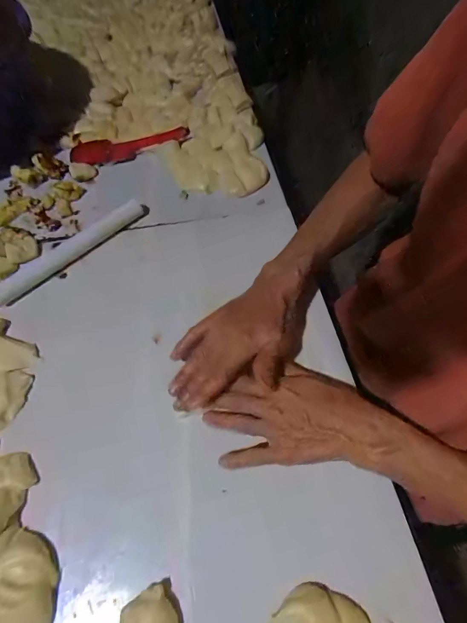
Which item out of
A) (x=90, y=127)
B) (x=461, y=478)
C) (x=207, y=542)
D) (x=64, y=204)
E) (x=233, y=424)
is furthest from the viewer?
(x=90, y=127)

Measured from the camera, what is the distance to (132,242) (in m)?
0.572

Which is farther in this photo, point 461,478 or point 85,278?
point 85,278

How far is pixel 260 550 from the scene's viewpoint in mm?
367

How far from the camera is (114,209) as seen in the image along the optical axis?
52.7cm

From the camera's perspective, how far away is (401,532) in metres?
0.353

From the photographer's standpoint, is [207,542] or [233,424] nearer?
[233,424]

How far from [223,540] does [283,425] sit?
0.181 m

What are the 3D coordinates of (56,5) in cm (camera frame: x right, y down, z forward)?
(-43.6, -75.2, 82.1)

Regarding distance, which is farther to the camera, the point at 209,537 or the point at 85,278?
the point at 85,278

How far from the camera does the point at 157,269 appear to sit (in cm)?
63.2

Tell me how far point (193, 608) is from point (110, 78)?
885 mm

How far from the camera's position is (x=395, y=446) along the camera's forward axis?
0.273 m

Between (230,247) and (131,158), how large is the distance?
0.757 ft

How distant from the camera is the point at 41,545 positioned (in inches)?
12.14

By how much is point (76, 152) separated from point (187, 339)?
0.432m

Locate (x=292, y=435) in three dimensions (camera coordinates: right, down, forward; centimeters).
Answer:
(5.3, 11.1, 30.0)

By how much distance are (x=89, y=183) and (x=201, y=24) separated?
66.5 cm

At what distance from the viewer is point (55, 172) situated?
559 millimetres

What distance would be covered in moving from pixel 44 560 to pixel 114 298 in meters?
0.430

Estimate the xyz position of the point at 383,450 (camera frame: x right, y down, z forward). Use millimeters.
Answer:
(123, 114, 274)

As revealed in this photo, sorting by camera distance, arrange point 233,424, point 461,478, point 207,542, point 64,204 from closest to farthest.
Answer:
point 461,478 → point 233,424 → point 207,542 → point 64,204

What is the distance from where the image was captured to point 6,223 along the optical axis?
50.2cm
